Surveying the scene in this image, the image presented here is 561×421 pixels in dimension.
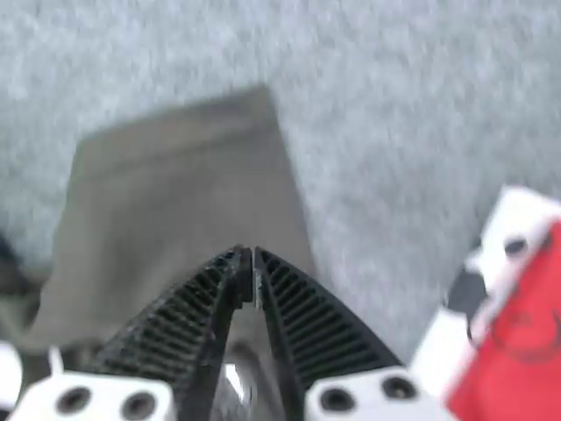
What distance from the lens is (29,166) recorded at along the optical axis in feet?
0.561

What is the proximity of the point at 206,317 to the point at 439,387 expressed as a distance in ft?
0.428

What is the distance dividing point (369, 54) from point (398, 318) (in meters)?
0.120

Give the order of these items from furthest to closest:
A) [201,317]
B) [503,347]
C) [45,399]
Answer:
[503,347], [201,317], [45,399]

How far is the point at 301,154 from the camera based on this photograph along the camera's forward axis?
0.172 meters

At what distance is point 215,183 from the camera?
0.174 m

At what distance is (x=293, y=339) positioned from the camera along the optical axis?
0.303 feet

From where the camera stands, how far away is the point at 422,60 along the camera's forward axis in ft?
0.537

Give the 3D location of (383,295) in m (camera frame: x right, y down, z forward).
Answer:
(0.051, 0.042, 0.188)

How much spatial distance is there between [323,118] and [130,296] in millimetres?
117

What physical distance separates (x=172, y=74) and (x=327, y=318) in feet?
0.385

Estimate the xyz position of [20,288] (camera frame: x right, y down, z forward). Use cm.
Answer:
(-11.6, 3.7, 18.2)

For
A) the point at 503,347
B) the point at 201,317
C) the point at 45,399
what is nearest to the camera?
the point at 45,399

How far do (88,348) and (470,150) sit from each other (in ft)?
0.624

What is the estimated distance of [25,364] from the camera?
17.5cm

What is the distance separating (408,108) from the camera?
0.168 m

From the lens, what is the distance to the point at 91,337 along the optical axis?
18.1cm

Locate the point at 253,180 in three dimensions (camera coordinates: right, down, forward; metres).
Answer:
(-0.010, -0.011, 0.174)

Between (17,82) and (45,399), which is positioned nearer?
(45,399)

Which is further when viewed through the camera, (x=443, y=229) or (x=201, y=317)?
(x=443, y=229)

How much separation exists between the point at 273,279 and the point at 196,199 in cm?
7.4

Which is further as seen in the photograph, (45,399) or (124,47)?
(124,47)

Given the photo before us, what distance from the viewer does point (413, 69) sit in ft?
0.540
